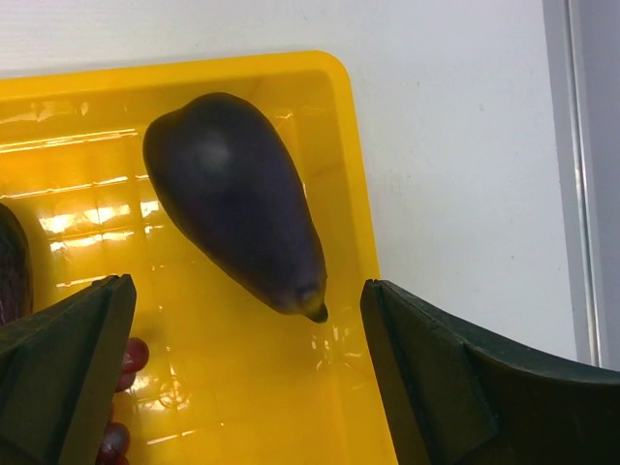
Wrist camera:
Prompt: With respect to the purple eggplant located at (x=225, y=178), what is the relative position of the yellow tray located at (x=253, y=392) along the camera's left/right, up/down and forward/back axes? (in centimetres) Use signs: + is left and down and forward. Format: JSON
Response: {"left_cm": -1.3, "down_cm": 13.3, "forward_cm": 7.5}

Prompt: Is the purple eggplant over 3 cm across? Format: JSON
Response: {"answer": true}

